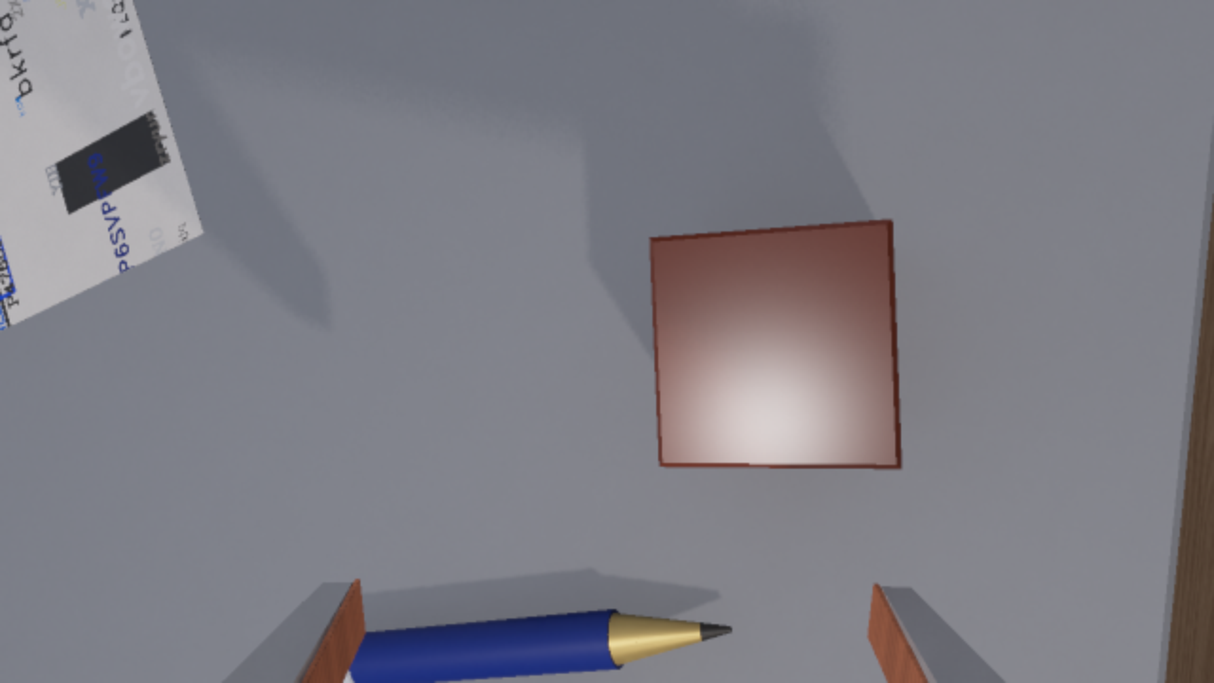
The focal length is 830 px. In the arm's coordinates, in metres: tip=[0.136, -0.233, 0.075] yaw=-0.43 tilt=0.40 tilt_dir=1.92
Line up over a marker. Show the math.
Marker: pixel (520, 647)
Where the gripper would land: (672, 541)
Gap right in the picture ≈ -0.034 m
Gap up in the picture ≈ -0.025 m
Picture right, in the arm's axes = (cos(yaw), sin(yaw)) = (cos(-0.43), sin(-0.43)) = (0.909, -0.417)
Picture up, in the arm's axes = (-sin(yaw), cos(yaw)) = (0.417, 0.909)
Move = gap right * picture right + gap up * picture up = -0.034 * (0.909, -0.417) + (-0.025) * (0.417, 0.909) = (-0.041, -0.009) m
New position = tip + move = (0.136, -0.233) + (-0.041, -0.009) = (0.095, -0.242) m
Length of the move = sqrt((-0.041)^2 + (-0.009)^2) = 0.042 m
Lined up already (within 0.02 m)? 0.042 >= 0.02, so no
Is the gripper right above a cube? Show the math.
Cube: pixel (776, 348)
Where the gripper would land: (672, 541)
Gap right in the picture ≈ 0.028 m
Gap up in the picture ≈ 0.048 m
Picture right, in the arm's axes = (cos(yaw), sin(yaw)) = (cos(-0.43), sin(-0.43)) = (0.909, -0.417)
Picture up, in the arm's axes = (-sin(yaw), cos(yaw)) = (0.417, 0.909)
Move = gap right * picture right + gap up * picture up = 0.028 * (0.909, -0.417) + 0.048 * (0.417, 0.909) = (0.045, 0.032) m
New position = tip + move = (0.136, -0.233) + (0.045, 0.032) = (0.181, -0.201) m
Length of the move = sqrt(0.045^2 + 0.032^2) = 0.055 m
Lined up (within 0.02 m)? 0.055 >= 0.02, so no
